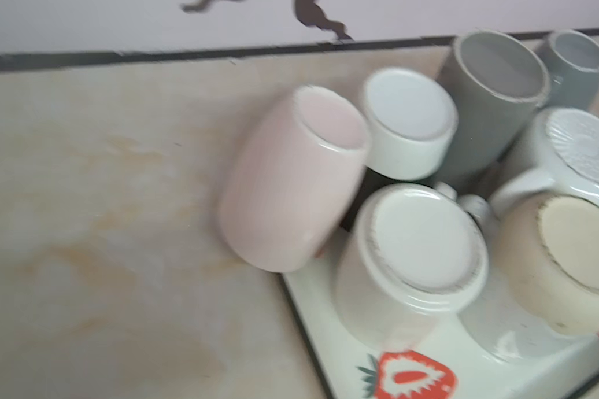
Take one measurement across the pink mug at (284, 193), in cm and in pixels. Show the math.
Actual size ≈ 12.1 cm
Endpoints: (246, 260), (341, 97)
Size in the image = √((341 - 246)² + (260 - 97)²) = 189 px
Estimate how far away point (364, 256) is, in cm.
22.4
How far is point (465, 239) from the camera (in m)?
0.24
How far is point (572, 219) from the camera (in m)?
0.25
